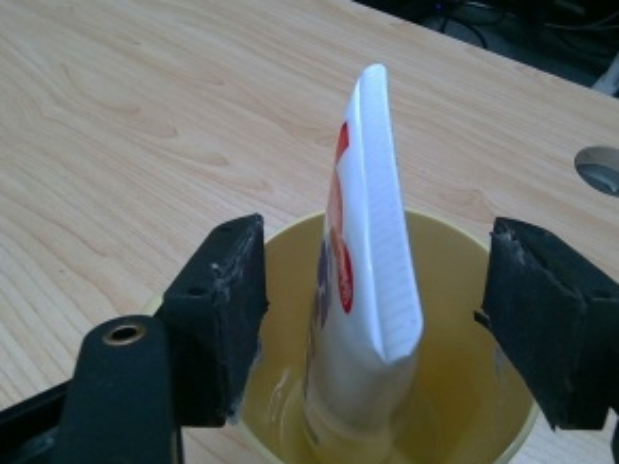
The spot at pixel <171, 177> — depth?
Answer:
30.3cm.
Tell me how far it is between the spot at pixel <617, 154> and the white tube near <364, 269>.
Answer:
32.5cm.
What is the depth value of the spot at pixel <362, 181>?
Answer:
7.5cm.
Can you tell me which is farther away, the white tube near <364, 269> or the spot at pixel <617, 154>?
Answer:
The spot at pixel <617, 154>.
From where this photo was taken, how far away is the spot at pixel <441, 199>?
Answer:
28.3cm.
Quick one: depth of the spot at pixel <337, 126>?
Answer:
33.0cm.
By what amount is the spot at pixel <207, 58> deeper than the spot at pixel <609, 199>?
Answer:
11.0cm.
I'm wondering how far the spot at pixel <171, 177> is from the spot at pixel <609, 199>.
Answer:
27.9cm.
